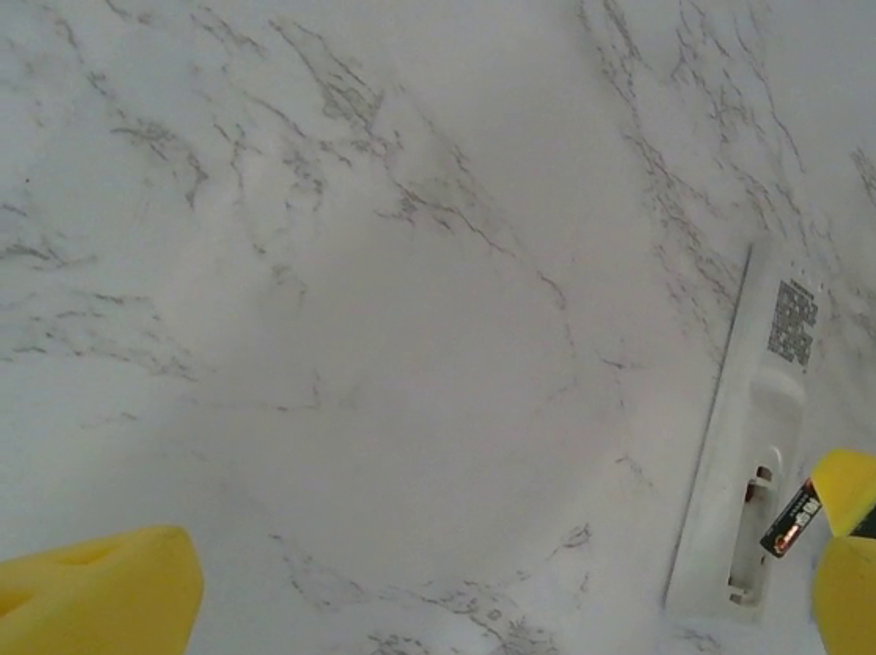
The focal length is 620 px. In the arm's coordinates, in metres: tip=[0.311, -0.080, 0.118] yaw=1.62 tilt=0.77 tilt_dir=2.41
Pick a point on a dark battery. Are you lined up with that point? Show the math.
Dark battery: at (795, 517)
Going straight down, the gripper lands at: (306, 471)
Gap right in the image ≈ 0.183 m
Gap up in the image ≈ -0.027 m
Image right, in the arm's axes = (cos(yaw), sin(yaw)) = (cos(1.62), sin(1.62)) = (-0.049, 0.999)
Image up, in the arm's axes = (-sin(yaw), cos(yaw)) = (-0.999, -0.049)
Move = gap right × image right + gap up × image up = 0.183 × (-0.049, 0.999) + (-0.027) × (-0.999, -0.049) = (0.018, 0.184) m
New position = tip + move = (0.311, -0.080) + (0.018, 0.184) = (0.329, 0.104) m
Distance to move = √(0.018² + 0.184²) = 0.185 m
Lined up (within 0.02 m)? 0.185 ≥ 0.02, so no
